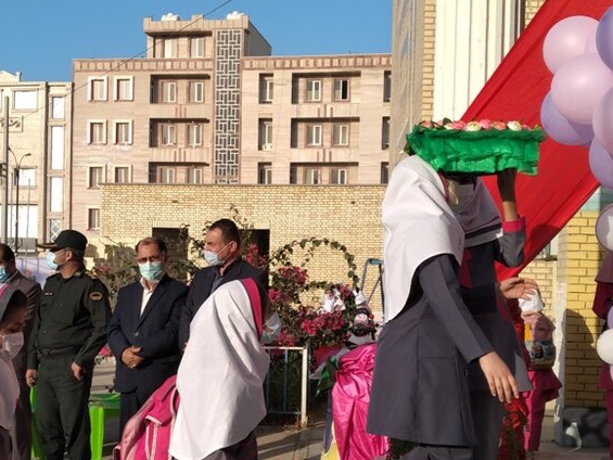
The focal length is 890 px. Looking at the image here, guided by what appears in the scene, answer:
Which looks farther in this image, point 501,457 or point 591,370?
point 591,370

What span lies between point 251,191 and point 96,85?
2837 cm

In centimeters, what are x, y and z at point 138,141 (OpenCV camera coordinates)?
(-1102, -576, 5865)

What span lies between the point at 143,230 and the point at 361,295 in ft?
77.9

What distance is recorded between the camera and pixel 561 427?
7.70 metres

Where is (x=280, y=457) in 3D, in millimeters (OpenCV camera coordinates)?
(-258, 2251, 8697)

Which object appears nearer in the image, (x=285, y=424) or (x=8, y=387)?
(x=8, y=387)

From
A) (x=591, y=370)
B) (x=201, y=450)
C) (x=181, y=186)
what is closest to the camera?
(x=201, y=450)

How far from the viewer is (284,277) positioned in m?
11.3

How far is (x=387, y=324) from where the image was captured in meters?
3.91

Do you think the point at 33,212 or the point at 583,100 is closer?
the point at 583,100

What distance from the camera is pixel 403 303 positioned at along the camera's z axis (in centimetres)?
380

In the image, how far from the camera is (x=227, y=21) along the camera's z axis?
189 feet

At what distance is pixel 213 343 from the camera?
11.2 ft

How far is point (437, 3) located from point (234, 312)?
5737 mm

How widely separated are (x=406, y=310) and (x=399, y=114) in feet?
58.2

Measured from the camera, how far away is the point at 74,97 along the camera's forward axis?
190ft

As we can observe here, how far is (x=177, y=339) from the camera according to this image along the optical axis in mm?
6595

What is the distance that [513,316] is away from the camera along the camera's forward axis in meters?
6.02

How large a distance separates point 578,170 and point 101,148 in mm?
56395

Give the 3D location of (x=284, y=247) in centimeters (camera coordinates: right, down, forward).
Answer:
(-29, 24, 1181)

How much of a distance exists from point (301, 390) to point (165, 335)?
14.0ft

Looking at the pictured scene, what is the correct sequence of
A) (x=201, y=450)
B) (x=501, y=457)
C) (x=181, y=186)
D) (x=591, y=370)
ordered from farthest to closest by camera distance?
(x=181, y=186)
(x=591, y=370)
(x=501, y=457)
(x=201, y=450)
